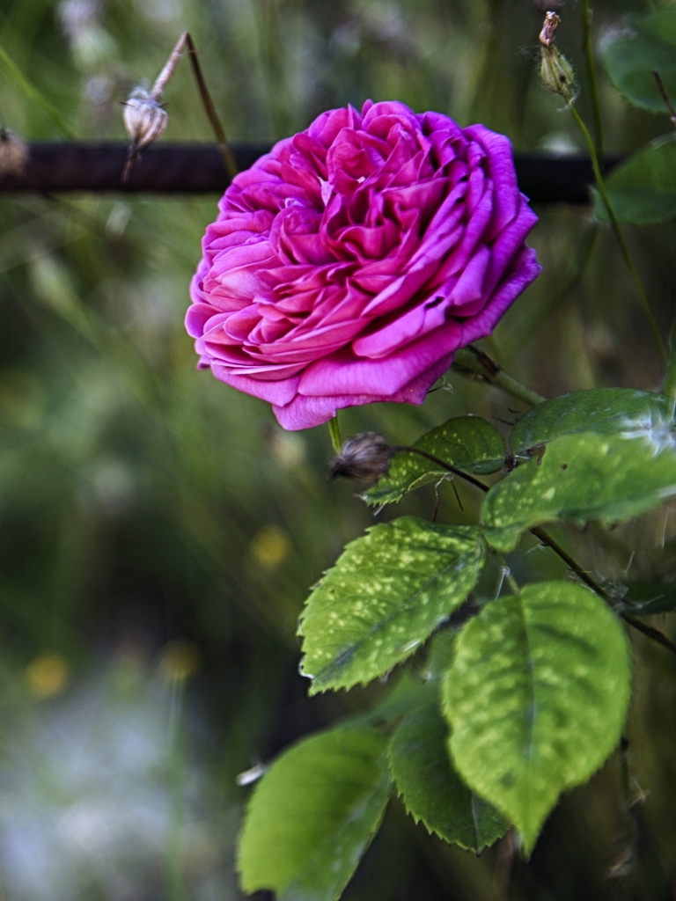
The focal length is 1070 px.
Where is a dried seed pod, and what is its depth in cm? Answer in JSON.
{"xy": [555, 62], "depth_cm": 25.1}
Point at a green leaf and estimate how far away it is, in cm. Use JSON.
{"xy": [536, 698], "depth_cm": 18.5}
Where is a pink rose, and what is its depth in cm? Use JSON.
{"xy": [359, 260], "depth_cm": 21.4}
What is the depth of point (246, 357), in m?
0.22
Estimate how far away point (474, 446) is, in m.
0.23
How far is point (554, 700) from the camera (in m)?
0.18
